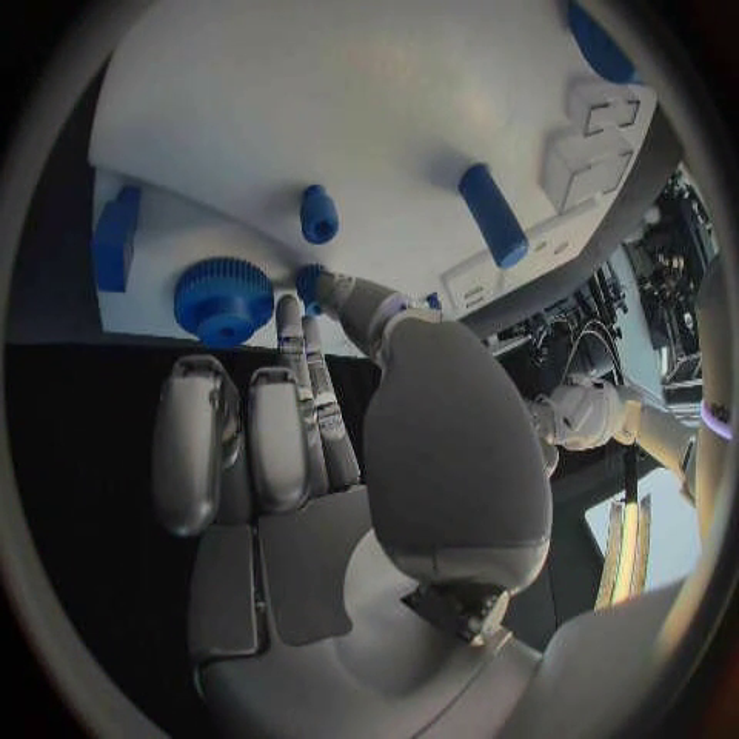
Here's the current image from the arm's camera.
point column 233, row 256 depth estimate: 8 centimeters
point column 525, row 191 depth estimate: 9 centimeters
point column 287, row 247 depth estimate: 9 centimeters
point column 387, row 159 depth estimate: 6 centimeters
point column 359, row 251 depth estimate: 11 centimeters
